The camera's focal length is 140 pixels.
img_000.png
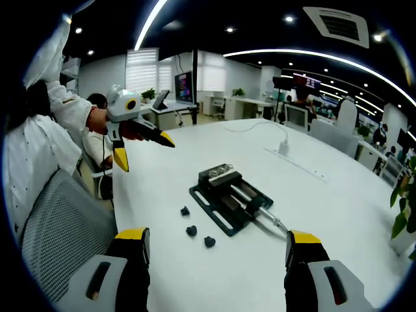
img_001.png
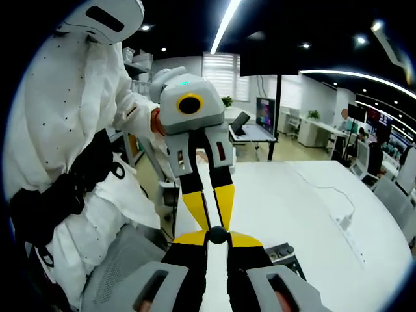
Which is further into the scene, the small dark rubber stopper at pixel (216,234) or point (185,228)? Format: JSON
{"result": "point (185,228)"}
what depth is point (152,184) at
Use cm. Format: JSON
{"result_cm": 171.0}
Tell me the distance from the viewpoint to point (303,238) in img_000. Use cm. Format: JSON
{"result_cm": 7.6}
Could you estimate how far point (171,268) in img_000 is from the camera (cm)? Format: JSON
{"result_cm": 16.1}
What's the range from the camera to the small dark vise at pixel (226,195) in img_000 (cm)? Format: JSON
{"result_cm": 27.8}
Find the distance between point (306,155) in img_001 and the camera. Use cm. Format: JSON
{"result_cm": 268.9}
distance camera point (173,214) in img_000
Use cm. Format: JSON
{"result_cm": 25.7}
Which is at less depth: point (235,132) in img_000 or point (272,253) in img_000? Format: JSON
{"result": "point (272,253) in img_000"}
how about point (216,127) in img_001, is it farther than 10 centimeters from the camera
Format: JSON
{"result": true}
